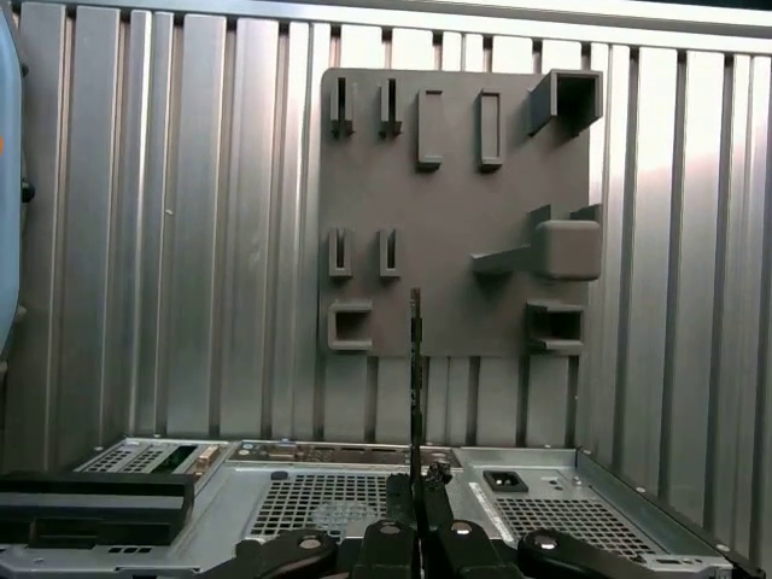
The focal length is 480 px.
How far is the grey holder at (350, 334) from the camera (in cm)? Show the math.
Physical span ≈ 3.3 cm
Edge pixels: (349, 300), (349, 350)
Apparent span = 350 - 300 = 50 px
Depth = focal length × physical span / apparent span = 480 × 3.3 / 50 = 31.7 cm
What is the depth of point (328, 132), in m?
0.357
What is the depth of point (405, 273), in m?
0.361
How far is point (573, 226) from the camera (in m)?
0.227
